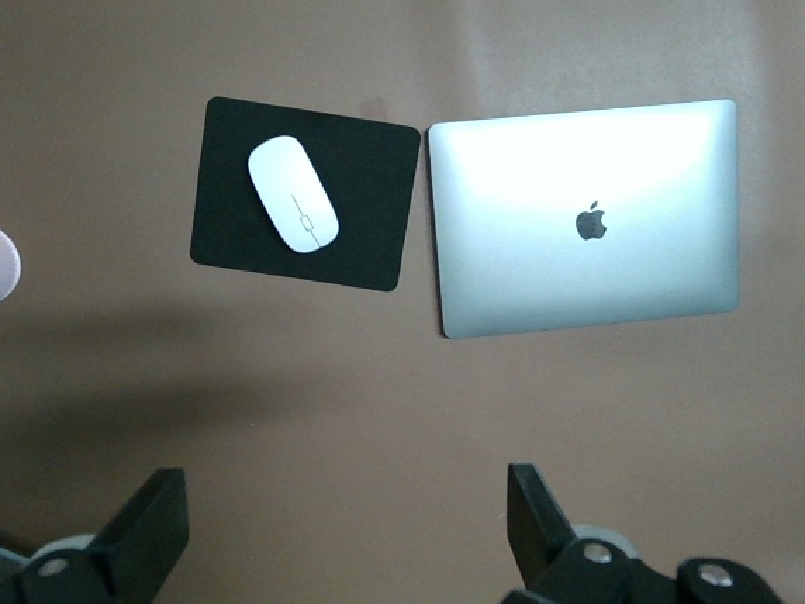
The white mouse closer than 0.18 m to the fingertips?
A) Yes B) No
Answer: B
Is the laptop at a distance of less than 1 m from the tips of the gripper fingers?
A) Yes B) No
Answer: A
